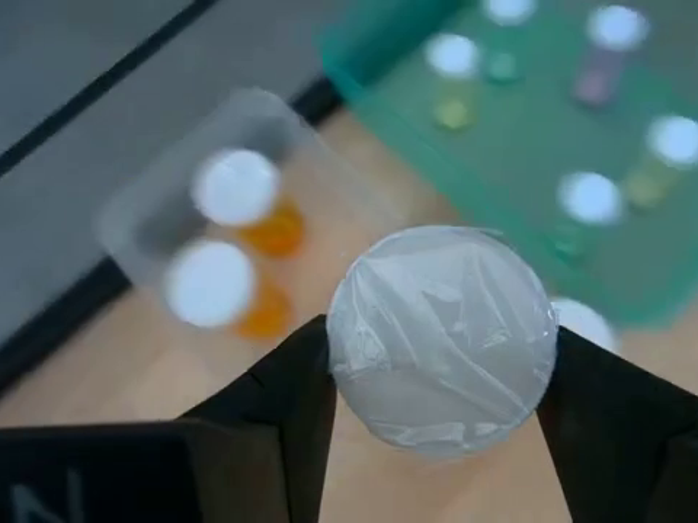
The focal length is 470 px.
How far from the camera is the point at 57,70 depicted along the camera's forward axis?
121.3 cm

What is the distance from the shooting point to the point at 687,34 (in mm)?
325

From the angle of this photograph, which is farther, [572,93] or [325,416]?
[572,93]

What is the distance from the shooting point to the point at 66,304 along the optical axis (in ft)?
1.102

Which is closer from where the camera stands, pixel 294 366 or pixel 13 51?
pixel 294 366

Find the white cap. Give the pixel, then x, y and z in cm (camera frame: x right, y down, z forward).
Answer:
(441,342), at (1.8, 1.5, 8.9)

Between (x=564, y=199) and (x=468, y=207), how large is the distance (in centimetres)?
6.4

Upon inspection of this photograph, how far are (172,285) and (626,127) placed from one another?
308mm

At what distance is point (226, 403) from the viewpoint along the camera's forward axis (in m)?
0.070

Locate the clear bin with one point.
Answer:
(147, 218)

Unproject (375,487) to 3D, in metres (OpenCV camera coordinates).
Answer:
(0.016, 0.134, 0.276)

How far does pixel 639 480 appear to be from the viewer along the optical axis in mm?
61

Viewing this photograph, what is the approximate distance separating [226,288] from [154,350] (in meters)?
0.115

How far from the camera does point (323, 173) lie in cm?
33.4

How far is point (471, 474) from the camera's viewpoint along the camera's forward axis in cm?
26.9

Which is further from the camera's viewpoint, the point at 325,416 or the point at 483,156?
the point at 483,156

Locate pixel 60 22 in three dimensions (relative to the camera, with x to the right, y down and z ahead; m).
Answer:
(-0.718, -0.599, 1.253)

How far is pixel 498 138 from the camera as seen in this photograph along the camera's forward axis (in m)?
0.322

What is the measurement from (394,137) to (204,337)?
18.8cm
